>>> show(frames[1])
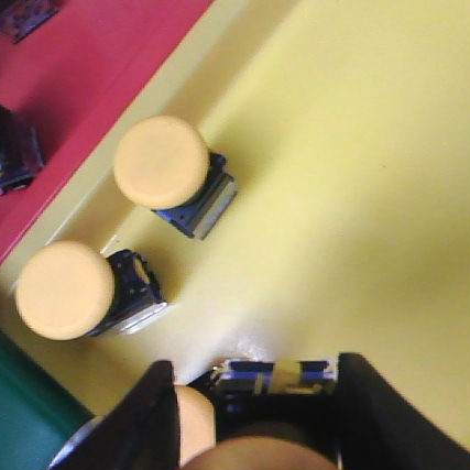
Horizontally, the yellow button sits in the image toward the left.
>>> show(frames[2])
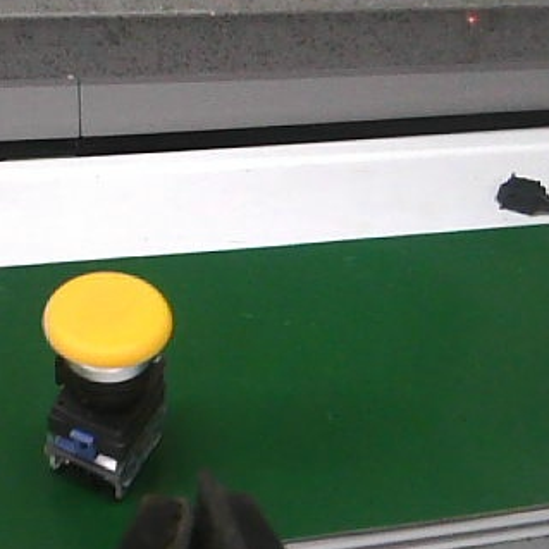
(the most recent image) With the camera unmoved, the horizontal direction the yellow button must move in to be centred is right.
